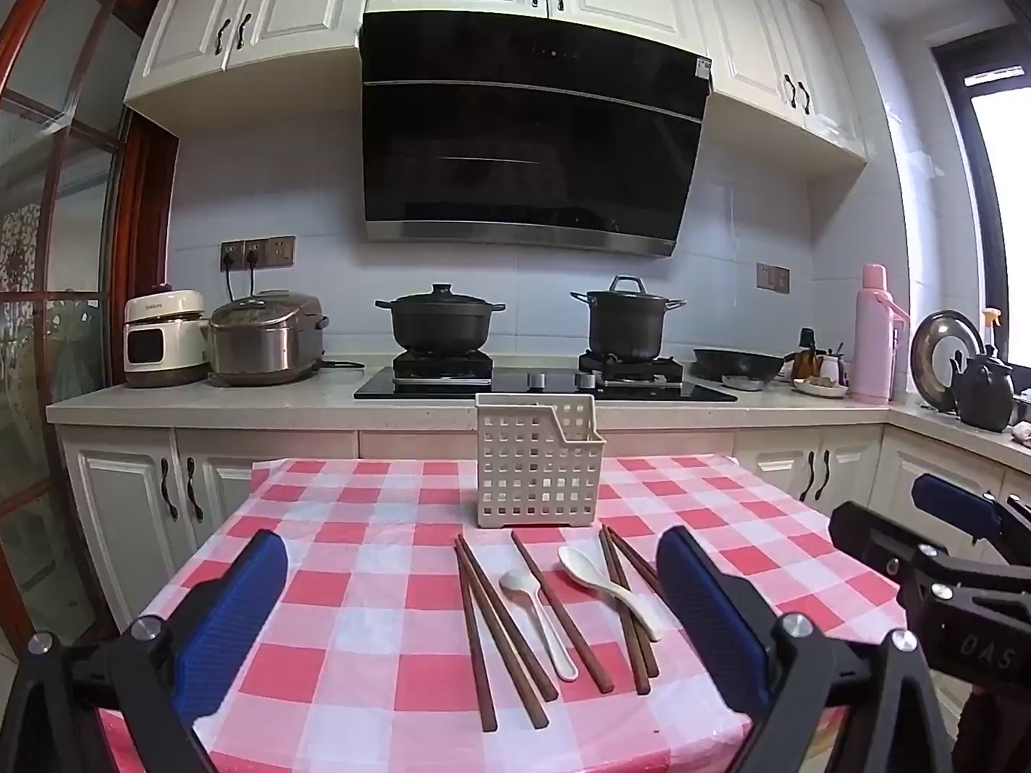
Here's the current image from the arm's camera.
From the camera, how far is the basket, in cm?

49.1

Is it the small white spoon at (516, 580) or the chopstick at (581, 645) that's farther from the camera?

small white spoon

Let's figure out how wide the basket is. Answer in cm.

13.8

